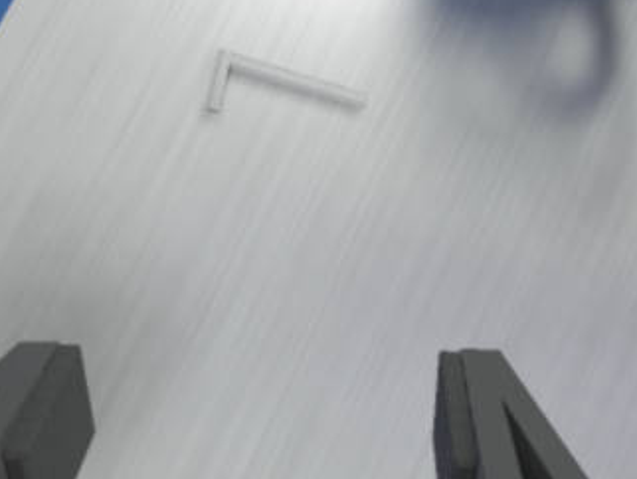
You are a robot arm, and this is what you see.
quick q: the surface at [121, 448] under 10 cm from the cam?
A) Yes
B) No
B) No
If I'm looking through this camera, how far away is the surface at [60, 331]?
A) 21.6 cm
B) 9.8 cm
A) 21.6 cm
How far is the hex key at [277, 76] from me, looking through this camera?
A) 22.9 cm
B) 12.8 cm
A) 22.9 cm
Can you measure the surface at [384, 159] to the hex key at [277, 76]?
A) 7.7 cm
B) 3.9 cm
B) 3.9 cm
